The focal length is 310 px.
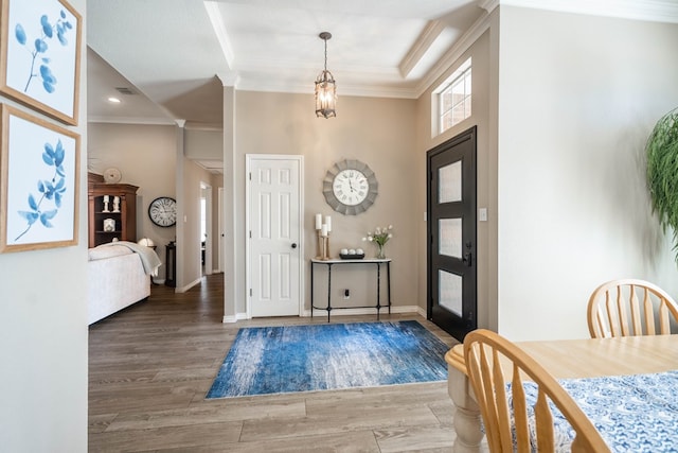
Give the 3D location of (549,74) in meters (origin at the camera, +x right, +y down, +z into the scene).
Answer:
(1.67, -1.20, 2.43)

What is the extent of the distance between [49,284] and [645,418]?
189 centimetres

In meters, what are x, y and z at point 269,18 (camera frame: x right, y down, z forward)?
(-0.64, -1.91, 2.81)

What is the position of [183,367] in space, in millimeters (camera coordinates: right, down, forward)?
(-1281, 1163, 2527)

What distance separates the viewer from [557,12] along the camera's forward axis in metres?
2.44

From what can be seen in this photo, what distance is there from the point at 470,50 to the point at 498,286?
2.21 m

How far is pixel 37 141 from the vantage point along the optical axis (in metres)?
1.04

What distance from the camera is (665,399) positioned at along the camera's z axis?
857 mm

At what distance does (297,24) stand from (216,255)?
5835 millimetres

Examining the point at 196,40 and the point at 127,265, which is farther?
the point at 127,265

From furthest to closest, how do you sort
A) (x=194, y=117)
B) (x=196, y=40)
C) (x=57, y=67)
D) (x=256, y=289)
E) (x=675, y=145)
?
(x=194, y=117), (x=256, y=289), (x=196, y=40), (x=675, y=145), (x=57, y=67)

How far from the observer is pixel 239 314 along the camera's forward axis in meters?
3.79

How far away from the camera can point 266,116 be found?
12.7 ft

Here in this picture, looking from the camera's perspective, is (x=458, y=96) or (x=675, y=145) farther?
(x=458, y=96)

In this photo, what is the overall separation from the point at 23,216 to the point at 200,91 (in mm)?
3612

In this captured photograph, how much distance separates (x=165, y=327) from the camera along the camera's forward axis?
3502 millimetres

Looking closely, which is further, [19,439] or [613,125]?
[613,125]

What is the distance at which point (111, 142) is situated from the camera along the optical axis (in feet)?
18.8

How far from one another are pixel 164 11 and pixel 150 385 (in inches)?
115

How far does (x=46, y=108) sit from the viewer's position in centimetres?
107

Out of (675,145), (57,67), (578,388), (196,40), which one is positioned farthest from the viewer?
(196,40)

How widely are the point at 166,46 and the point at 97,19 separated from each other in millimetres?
545

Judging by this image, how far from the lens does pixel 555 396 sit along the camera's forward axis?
0.60m
